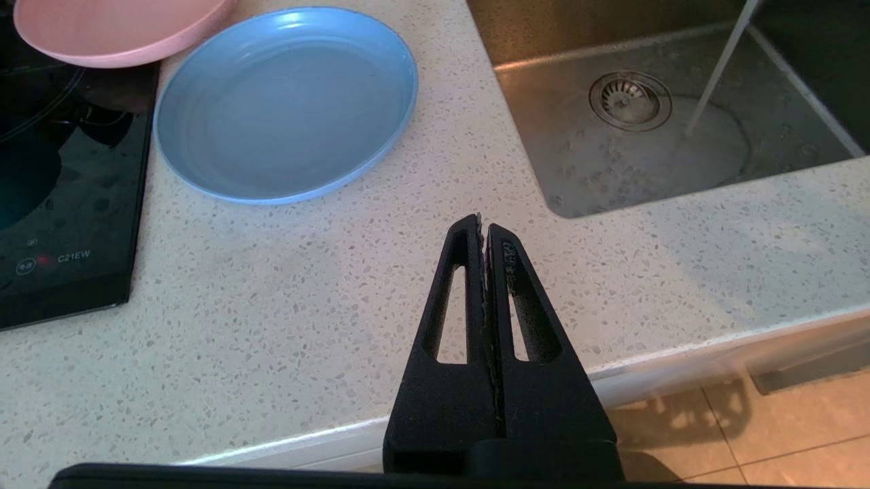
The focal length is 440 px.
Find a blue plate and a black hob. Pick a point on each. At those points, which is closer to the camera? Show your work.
Blue plate: at (286, 101), depth: about 37.8 cm
Black hob: at (61, 204), depth: about 32.7 cm
Compare the depths: 32.7 < 37.8
Answer: black hob
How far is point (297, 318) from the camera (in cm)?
27.8
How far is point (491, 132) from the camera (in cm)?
33.9
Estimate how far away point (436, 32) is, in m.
0.40
